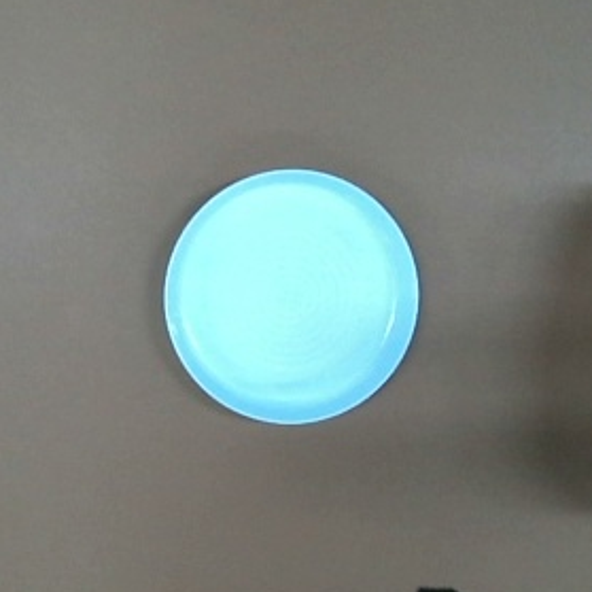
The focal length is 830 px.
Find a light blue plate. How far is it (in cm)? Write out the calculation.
Position in the image: (293, 281)
Edge pixels: (202, 386), (380, 208)
Size in the image = sqrt((380 - 202)^2 + (386 - 208)^2) = 252 px
True size: about 18.5 cm
Distance = focal length * true size / size in the image = 830 * 18.5 / 252 = 60.9 cm
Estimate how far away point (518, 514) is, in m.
0.640
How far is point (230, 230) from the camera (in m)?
0.609
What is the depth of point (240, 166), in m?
0.610
